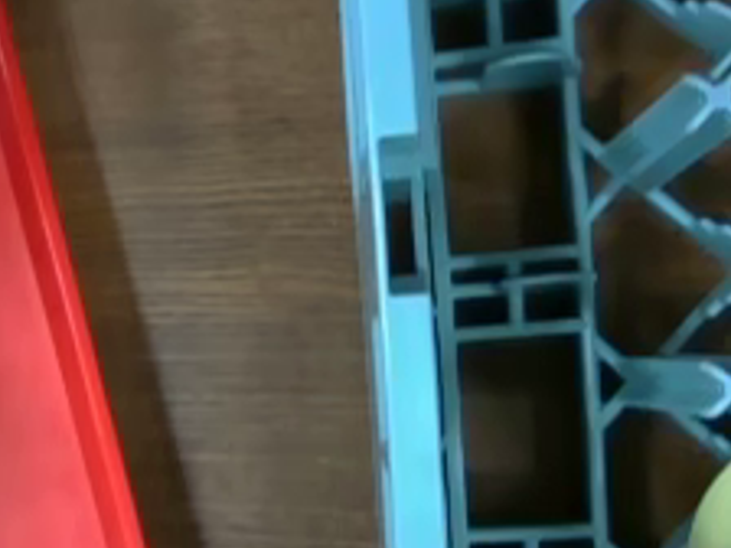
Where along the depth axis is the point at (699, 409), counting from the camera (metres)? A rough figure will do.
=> It's about 0.22 m away.
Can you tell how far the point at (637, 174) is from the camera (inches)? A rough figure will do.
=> The point at (637, 174) sits about 10 in away.
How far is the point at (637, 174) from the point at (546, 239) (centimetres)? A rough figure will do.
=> Looks like 4 cm.
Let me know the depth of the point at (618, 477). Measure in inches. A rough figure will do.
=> Estimated at 11 in.
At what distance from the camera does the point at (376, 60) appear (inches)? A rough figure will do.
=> Somewhere near 8 in.
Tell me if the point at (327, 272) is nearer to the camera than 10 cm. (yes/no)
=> no
